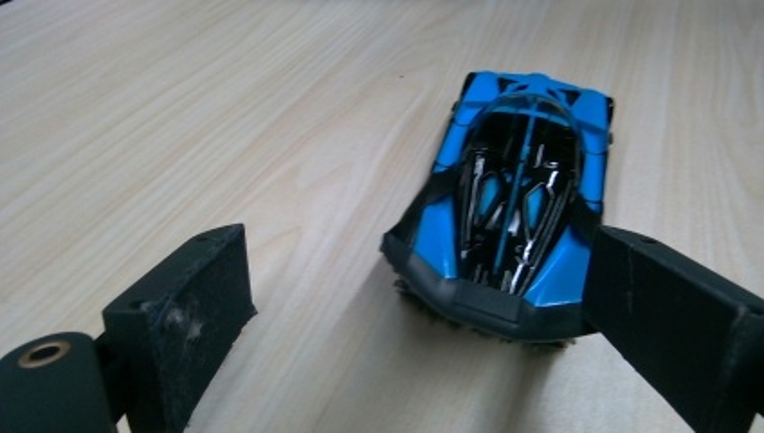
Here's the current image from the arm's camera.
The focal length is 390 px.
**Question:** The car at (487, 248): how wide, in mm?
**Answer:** Best guess: 55 mm.

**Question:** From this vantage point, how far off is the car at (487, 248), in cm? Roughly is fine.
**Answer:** That's 12 cm.

